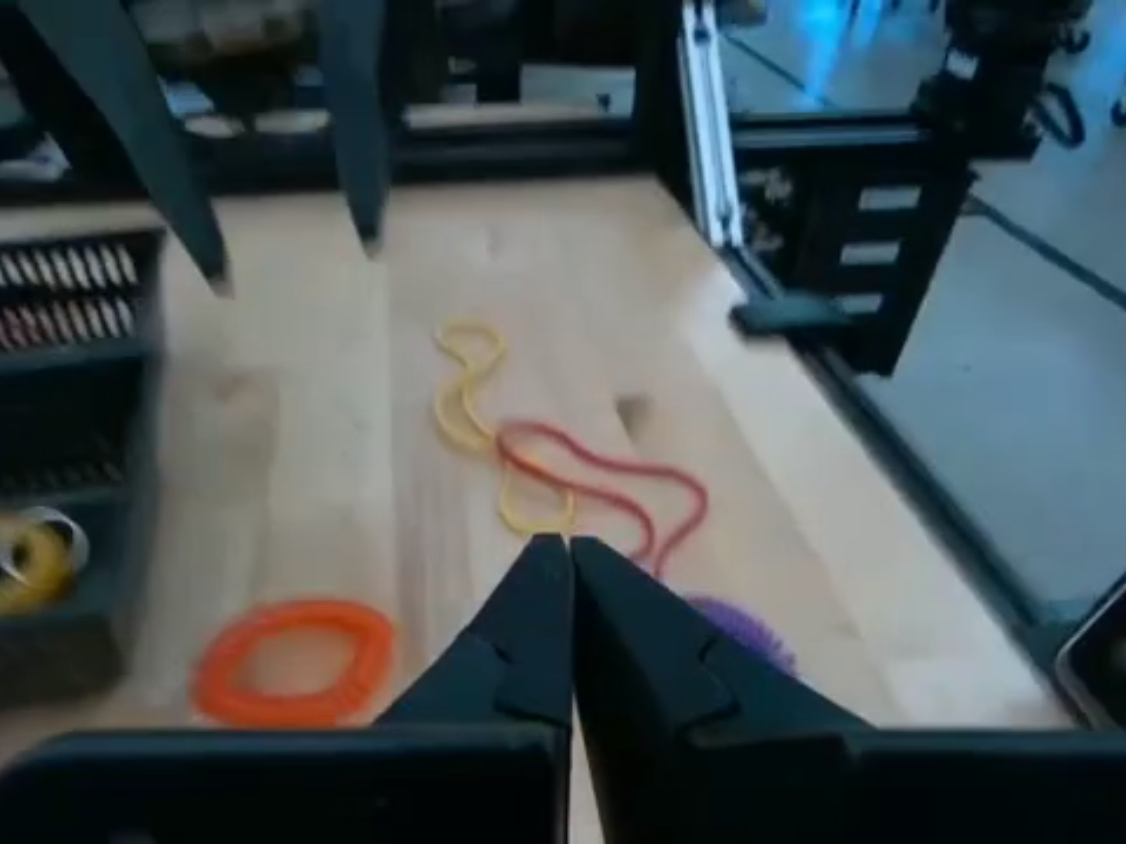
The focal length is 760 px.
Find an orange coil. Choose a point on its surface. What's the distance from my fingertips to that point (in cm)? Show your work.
Where the fingertips would meet: at (561, 563), depth ≈ 11.0 cm
Orange coil: at (242, 706), depth ≈ 19.9 cm
Forward = object depth − fingertip depth = 19.9 − 11.0 = 8.9 cm
Right of the fingertips ≈ -7.6 cm
Down from the fingertips ≈ 5.4 cm
Straight-line distance = √(forward² + right² + down²) = √(8.9² + (-7.6)² + 5.4²) = 12.9 cm
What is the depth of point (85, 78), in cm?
16.0
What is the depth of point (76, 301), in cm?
33.7
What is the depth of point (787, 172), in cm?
53.7
